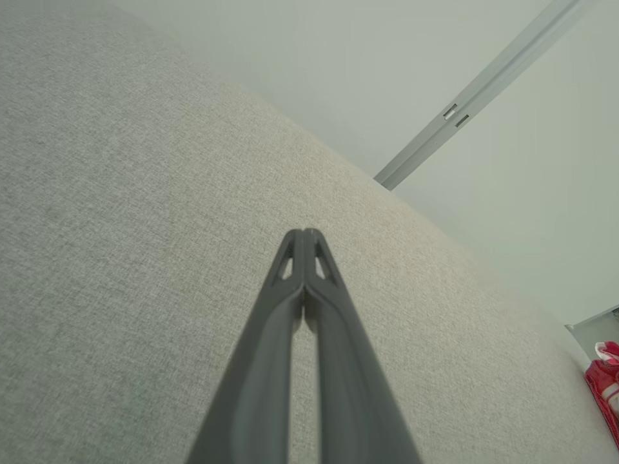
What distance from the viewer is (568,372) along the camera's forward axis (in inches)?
16.76

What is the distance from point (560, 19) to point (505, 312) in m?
0.58

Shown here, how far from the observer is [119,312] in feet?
0.47

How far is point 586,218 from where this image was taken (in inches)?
34.24

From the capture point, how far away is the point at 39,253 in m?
0.14

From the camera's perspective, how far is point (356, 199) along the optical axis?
35.8cm

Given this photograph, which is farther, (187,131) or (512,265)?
(512,265)

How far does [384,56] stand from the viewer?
64.6cm

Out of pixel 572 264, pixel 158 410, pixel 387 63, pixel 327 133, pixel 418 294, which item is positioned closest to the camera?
pixel 158 410

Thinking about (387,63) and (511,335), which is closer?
(511,335)

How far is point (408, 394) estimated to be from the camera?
0.733ft

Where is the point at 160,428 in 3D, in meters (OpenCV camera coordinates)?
(-0.063, 0.084, 0.131)

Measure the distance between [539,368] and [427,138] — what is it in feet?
1.83

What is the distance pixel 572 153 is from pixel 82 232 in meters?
0.99

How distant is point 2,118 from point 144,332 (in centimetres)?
14.6

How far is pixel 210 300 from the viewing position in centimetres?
17.4

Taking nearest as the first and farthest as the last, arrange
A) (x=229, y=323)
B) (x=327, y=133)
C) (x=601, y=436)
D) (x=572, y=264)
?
1. (x=229, y=323)
2. (x=601, y=436)
3. (x=327, y=133)
4. (x=572, y=264)

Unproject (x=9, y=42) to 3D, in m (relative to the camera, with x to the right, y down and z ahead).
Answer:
(-0.206, -0.131, 0.192)

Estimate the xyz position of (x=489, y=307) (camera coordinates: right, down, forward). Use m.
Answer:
(0.217, 0.092, 0.393)

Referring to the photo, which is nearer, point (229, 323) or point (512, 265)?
point (229, 323)

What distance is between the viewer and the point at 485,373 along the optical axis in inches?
11.62

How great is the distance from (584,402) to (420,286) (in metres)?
0.29

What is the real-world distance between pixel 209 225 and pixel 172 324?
69mm
